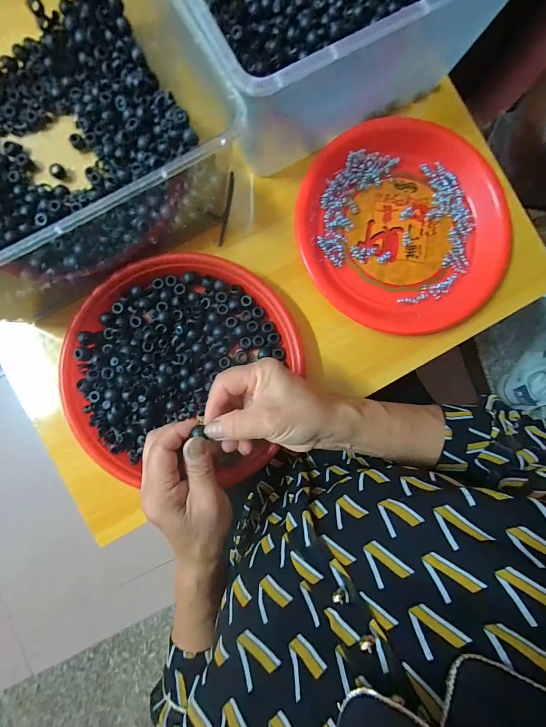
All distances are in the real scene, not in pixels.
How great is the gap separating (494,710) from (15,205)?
0.509 metres

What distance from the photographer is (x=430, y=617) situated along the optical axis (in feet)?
0.566

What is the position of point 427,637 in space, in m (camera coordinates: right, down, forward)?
(0.078, 0.139, 0.165)

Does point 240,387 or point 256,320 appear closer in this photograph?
point 240,387

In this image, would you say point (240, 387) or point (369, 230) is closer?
point (240, 387)

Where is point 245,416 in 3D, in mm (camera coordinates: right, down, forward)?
(-21, 41, 250)

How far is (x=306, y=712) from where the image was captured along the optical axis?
17.0 cm

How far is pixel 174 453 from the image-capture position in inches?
10.04

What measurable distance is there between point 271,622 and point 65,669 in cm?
100.6

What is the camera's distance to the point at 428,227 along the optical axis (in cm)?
36.9

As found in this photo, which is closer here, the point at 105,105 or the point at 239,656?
the point at 239,656

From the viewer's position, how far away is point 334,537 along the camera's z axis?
0.219 metres

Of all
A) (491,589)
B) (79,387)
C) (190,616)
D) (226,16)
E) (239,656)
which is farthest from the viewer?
(226,16)

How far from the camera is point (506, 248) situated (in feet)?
1.167

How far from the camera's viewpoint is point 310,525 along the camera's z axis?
0.231 m

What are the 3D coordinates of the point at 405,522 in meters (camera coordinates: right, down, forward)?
(0.084, 0.101, 0.206)

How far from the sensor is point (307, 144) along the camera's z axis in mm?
361

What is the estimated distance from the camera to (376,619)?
0.186 metres

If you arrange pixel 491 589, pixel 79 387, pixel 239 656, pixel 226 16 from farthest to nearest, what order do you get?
pixel 226 16
pixel 79 387
pixel 239 656
pixel 491 589

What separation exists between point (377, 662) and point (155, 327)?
0.311 m

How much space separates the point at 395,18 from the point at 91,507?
0.506 meters

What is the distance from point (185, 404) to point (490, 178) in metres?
0.411

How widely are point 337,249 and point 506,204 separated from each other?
0.652 feet
